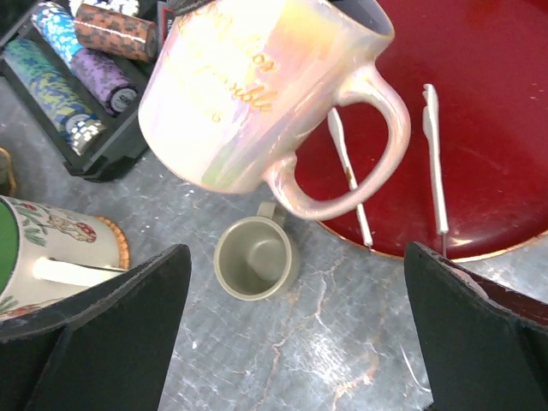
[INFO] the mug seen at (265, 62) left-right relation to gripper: left
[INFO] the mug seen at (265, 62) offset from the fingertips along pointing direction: 5.6 cm
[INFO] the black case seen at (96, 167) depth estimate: 36.8 cm
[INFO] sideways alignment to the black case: 20.1 cm left
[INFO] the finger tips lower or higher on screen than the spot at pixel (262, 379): higher
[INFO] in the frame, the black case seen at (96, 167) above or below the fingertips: above
